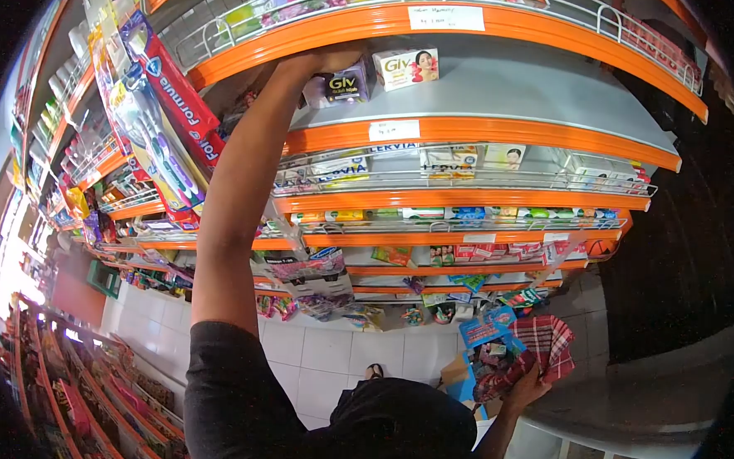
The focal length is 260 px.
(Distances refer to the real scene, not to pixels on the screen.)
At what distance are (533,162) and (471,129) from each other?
23.1 centimetres

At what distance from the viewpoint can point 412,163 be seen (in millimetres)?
460

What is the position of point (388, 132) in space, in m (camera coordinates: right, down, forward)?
(0.028, -0.128, 0.321)

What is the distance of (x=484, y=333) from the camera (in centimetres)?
93.6

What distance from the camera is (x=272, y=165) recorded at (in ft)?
0.92

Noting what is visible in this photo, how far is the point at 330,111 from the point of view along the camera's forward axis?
34.2cm

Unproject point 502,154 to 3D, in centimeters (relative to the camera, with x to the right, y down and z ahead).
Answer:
(23.9, -13.4, 39.4)

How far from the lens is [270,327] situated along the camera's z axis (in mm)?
1399

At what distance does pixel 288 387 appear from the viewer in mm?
1247

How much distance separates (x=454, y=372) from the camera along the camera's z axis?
0.91m

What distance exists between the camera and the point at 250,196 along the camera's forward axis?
25.5 cm

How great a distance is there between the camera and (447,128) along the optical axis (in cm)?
30.5

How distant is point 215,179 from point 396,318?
121.4 centimetres

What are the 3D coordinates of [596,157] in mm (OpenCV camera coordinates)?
(431, -140, 319)
